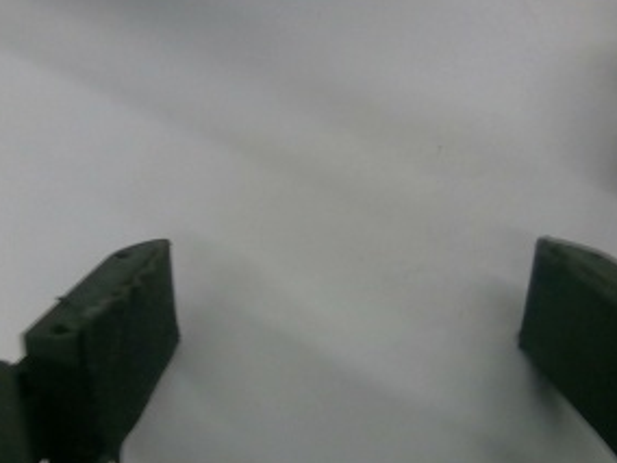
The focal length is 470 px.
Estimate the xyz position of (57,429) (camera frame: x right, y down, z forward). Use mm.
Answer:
(-33, 26, 62)

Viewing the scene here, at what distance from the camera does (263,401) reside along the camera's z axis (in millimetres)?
105

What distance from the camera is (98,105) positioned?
5.47 inches

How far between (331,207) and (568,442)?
7.5 cm

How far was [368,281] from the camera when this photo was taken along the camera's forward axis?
0.379 feet

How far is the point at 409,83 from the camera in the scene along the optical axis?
13.6 centimetres

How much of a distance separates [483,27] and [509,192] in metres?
0.057

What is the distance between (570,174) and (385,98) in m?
0.053

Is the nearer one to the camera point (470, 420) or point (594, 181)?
point (470, 420)

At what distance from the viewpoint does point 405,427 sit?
4.02 inches

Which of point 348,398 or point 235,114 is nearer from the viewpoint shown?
point 348,398

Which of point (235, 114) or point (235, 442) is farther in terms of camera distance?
point (235, 114)

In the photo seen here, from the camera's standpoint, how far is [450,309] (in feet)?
0.369

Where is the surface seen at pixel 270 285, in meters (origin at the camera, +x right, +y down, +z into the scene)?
(-0.009, 0.013, 0.116)

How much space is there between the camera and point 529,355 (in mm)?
100

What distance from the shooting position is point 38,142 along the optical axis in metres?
0.134

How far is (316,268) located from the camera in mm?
117

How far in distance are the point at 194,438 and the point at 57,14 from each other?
0.462 ft

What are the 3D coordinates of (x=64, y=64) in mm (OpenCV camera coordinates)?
(-76, -52, 146)

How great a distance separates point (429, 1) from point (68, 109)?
0.117 m

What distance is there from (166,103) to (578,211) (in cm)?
11.7
